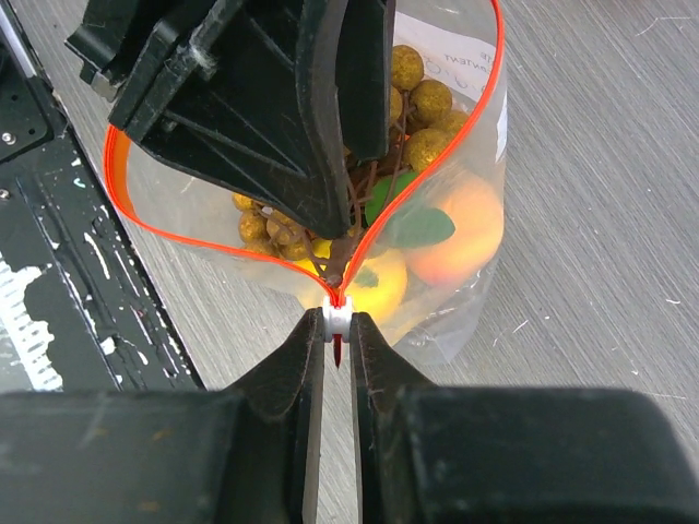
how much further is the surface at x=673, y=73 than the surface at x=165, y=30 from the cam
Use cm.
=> approximately 30.9 centimeters
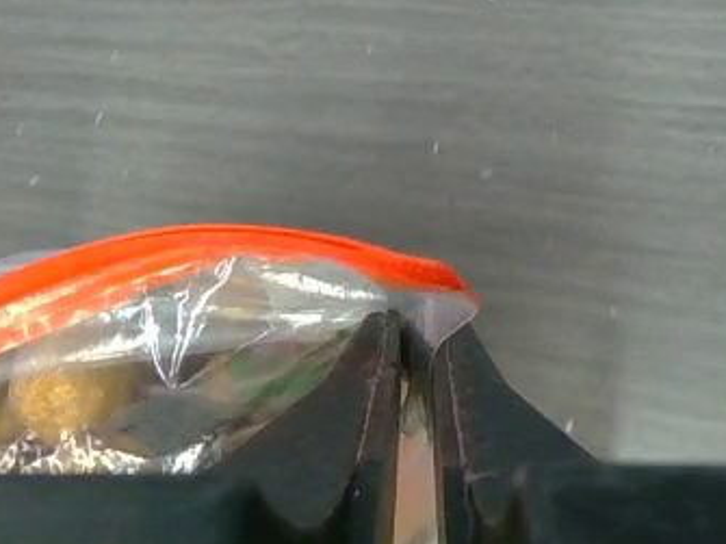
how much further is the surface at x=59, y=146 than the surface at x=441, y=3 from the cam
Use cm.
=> approximately 7.0 centimeters
